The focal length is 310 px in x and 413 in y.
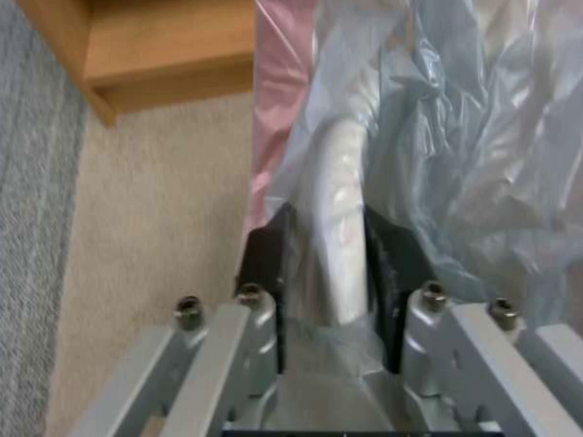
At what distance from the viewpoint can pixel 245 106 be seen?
44.3 cm

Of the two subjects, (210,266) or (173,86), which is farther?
(173,86)

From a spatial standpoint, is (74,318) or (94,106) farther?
(94,106)

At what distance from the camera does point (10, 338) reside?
0.36 metres

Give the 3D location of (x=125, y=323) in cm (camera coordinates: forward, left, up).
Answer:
(35.9, 19.0, -9.0)

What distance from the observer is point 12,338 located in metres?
0.36

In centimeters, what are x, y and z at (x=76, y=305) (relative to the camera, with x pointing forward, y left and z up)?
(36.8, 25.2, -7.7)

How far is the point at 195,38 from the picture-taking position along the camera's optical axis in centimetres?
39.5

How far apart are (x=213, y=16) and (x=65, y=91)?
9.91 inches

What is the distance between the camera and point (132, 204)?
405mm

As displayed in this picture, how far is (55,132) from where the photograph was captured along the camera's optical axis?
1.465 ft

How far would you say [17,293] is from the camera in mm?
374

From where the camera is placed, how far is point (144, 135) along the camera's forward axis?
43.6 centimetres

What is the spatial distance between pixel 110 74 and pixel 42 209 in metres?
0.16

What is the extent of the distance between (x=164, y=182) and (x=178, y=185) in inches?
0.77

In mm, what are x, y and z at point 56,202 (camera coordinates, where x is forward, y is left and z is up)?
(411, 308, 16)

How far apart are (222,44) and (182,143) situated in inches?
4.43

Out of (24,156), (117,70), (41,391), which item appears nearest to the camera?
(41,391)

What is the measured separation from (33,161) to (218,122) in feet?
0.84

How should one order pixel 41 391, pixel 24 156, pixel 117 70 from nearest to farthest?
pixel 41 391 → pixel 117 70 → pixel 24 156

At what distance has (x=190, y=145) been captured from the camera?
1.404ft

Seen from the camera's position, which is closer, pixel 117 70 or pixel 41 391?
pixel 41 391

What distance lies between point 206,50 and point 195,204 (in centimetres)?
14.5
